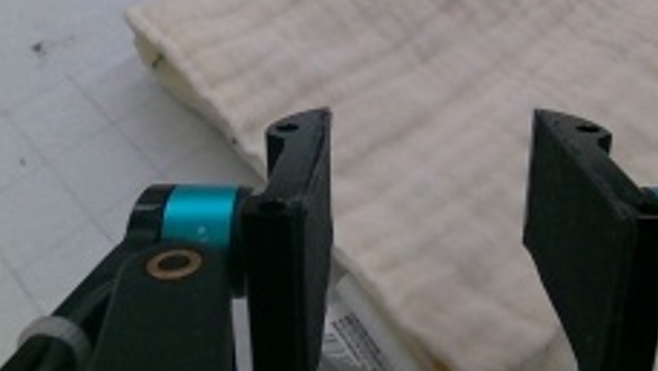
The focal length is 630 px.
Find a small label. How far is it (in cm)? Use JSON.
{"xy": [366, 349], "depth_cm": 13.3}
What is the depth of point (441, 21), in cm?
20.4
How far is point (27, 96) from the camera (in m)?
0.175
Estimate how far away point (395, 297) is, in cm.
14.0
